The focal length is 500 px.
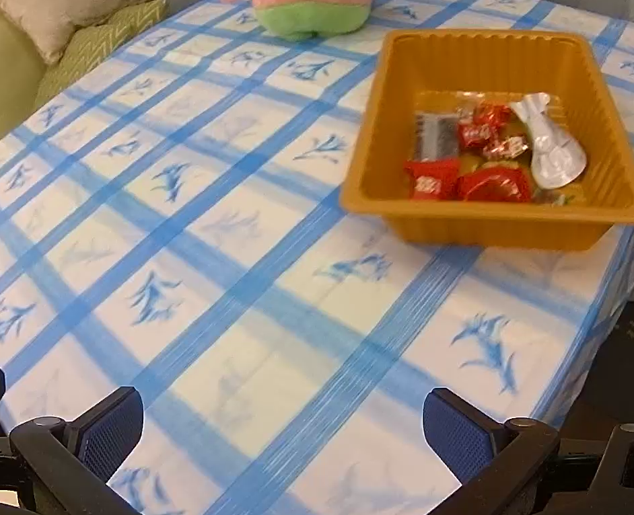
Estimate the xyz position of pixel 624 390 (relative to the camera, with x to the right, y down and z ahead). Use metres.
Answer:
(0.723, 0.300, 0.990)

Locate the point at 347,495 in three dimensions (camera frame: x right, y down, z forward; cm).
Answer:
(1.9, 13.8, 27.0)

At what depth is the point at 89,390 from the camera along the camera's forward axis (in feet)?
1.150

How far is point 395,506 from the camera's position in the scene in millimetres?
260

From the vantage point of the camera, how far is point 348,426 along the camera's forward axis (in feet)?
0.986

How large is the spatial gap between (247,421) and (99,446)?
23.2 cm

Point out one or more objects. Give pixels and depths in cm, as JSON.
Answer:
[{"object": "wrapped snacks", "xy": [483, 152], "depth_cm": 42.9}, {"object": "tray", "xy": [497, 206], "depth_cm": 31.3}]

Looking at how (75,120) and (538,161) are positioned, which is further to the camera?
(75,120)

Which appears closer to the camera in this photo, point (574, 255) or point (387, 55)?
point (574, 255)

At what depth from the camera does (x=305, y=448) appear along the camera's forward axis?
29.5 cm

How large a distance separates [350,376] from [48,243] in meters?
0.359

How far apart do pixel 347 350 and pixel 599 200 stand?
231mm

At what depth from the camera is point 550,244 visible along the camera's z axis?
352mm

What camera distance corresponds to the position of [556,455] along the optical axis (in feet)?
0.268

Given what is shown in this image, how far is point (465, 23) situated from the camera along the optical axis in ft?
2.106

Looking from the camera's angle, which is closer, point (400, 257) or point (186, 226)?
point (400, 257)

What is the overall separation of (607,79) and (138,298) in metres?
0.562

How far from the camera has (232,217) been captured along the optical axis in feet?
1.481
